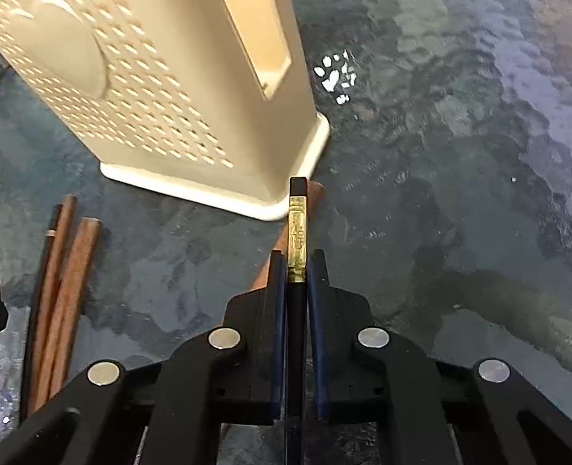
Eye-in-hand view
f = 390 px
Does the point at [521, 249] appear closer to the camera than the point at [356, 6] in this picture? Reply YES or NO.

YES

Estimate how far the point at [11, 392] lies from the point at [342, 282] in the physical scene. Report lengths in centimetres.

18.8

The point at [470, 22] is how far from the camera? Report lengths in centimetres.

20.5

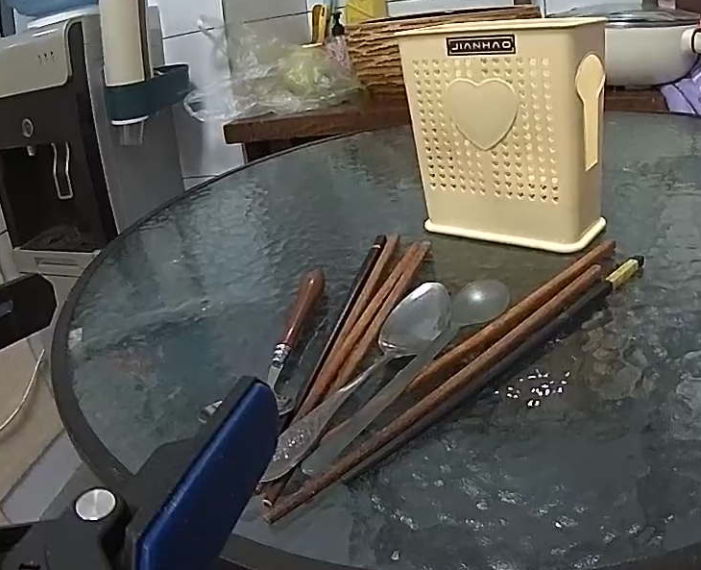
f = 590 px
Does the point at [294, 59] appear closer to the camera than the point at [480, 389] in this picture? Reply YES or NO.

NO

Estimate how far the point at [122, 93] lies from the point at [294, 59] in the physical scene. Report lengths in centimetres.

35.2

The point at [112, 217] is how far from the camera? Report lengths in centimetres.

104.2

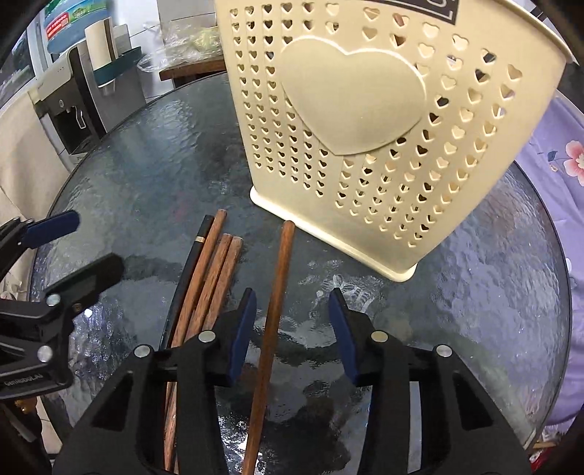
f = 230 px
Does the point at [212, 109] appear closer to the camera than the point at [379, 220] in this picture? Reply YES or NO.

NO

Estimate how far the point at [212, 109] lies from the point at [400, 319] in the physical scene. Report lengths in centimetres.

33.4

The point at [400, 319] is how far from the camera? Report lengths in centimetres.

12.1

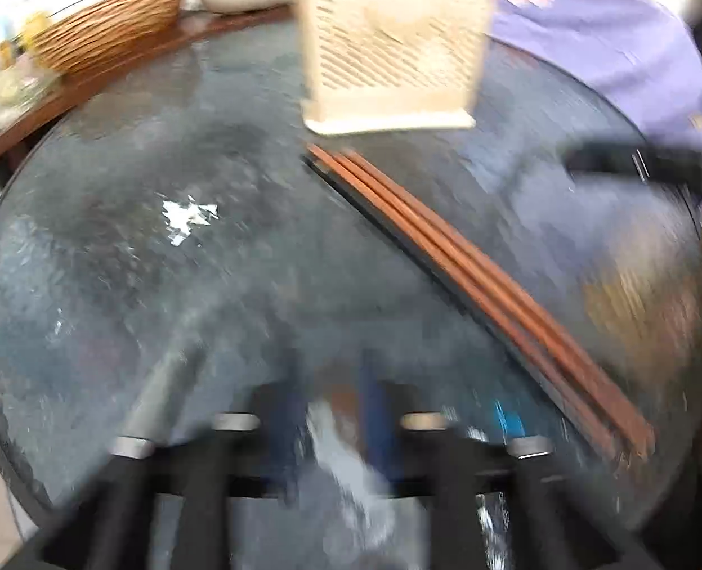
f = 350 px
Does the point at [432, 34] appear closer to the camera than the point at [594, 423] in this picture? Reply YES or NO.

NO

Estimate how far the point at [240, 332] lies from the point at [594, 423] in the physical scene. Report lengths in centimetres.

17.2

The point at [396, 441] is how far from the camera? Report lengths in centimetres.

8.1

